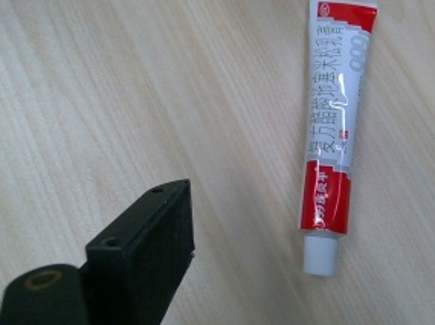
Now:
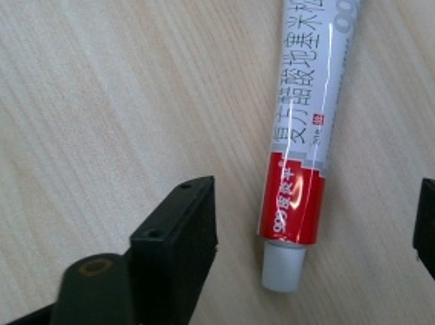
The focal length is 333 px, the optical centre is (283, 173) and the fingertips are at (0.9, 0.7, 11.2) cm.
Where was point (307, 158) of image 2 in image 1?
[337, 163]
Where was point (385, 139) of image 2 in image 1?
[394, 155]
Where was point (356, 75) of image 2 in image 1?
[367, 105]
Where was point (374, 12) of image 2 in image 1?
[377, 60]
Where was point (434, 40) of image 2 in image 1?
[424, 79]
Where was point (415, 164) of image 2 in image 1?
[420, 174]
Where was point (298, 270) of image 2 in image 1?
[333, 258]
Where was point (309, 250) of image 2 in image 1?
[339, 243]
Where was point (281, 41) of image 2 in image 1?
[309, 79]
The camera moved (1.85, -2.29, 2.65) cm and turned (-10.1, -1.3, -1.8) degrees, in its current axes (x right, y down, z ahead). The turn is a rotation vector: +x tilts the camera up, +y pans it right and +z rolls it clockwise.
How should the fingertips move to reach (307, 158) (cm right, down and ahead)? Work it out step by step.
Same point in image 1: (337, 163)
Lens distortion: small
With the camera's turn undone = (337, 163) rotated by (10.1, 1.3, 1.8) degrees = (347, 105)
Disparity in y = 105 - 158 = -53 px
Pixels from centre = 105 - 173 = -68 px
Depth = (focal length · move down - pixels from centre · move ahead) / disparity = (333 · (-2.29) - (-68) · 2.65) / (-53) = (-762.57 - (-180.2)) / (-53) = -582.37 / (-53) = 11.0 cm
Right of the camera = (x - centre x) · depth / focal length = (307 - 283) · 11.0 / 333 = 0.8 cm
Down from the camera = (y - centre y) · depth / focal length = (158 - 173) · 11.0 / 333 = -0.5 cm
From the fingertips = (right, down, depth) - fingertips = (0.8, -0.5, 11.0) - (0.9, 0.7, 11.2) = (-0.1, -1.2, -0.2) cm
Between the fingers? maybe
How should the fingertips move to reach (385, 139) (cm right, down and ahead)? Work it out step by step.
Same point in image 1: (394, 155)
Lens distortion: small
With the camera's turn undone = (394, 155) rotated by (10.1, 1.3, 1.8) degrees = (407, 98)
Disparity in y = 98 - 139 = -41 px
Pixels from centre = 98 - 173 = -75 px
Depth = (focal length · move down - pixels from centre · move ahead) / disparity = (333 · (-2.29) - (-75) · 2.65) / (-41) = (-762.57 - (-198.75)) / (-41) = -563.82 / (-41) = 13.8 cm
Right of the camera = (x - centre x) · depth / focal length = (385 - 283) · 13.8 / 333 = 4.2 cm
Down from the camera = (y - centre y) · depth / focal length = (139 - 173) · 13.8 / 333 = -1.4 cm
From the fingertips = (right, down, depth) - fingertips = (4.2, -1.4, 13.8) - (0.9, 0.7, 11.2) = (3.3, -2.1, 2.6) cm
Between the fingers? no
